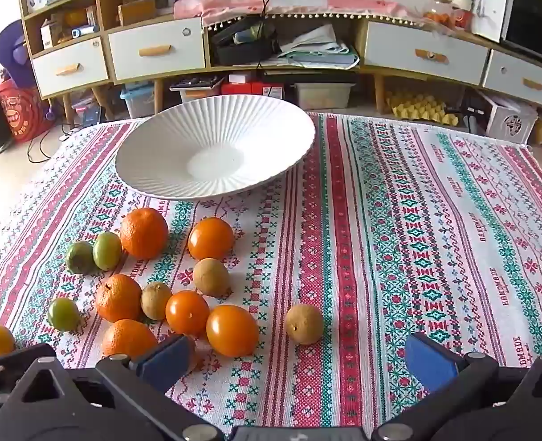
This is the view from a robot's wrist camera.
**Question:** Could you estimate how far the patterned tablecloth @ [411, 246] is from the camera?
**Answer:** 0.204m

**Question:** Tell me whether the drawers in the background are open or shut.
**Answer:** The drawers in the background are shut.

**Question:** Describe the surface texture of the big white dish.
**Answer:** It has ribs fanning out from its centre to the rim.

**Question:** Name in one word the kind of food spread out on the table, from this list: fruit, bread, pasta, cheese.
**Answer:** Fruit

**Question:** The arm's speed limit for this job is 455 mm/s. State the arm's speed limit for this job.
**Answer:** 455 mm/s

